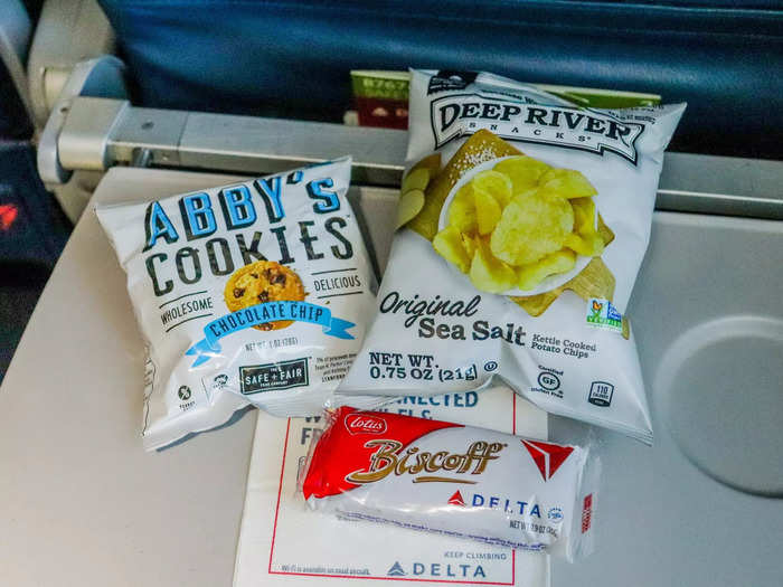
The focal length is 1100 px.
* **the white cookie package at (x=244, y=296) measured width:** 0.126 metres.
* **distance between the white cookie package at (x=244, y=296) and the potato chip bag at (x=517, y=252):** 0.122 metres.
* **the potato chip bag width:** 0.130 metres.
